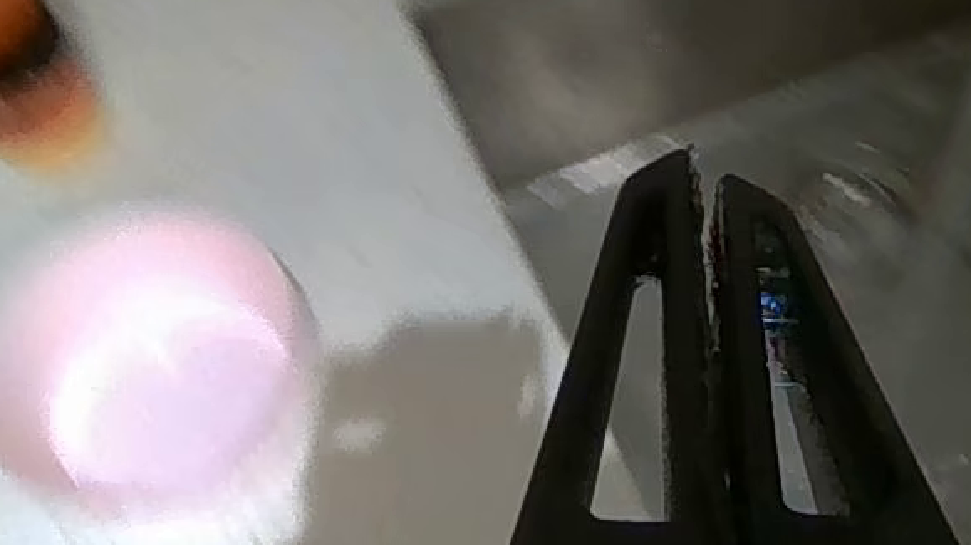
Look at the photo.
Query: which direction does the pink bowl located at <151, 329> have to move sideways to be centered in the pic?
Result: right
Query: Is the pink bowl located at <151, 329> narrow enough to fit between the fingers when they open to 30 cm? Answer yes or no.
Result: yes
